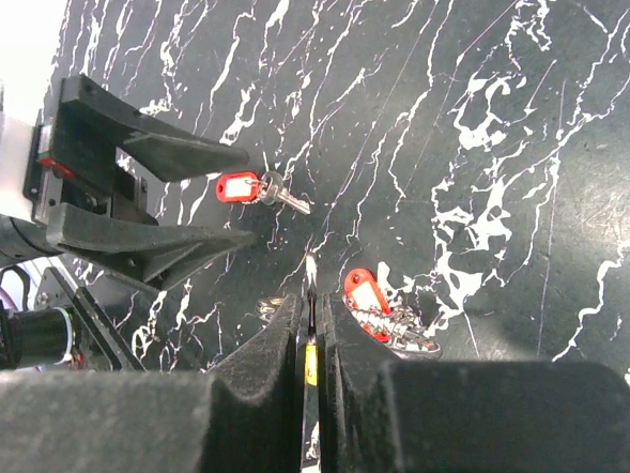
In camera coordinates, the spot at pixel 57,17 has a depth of 567 mm.
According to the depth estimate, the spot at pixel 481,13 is 237 mm from the camera.
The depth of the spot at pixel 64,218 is 220 mm.
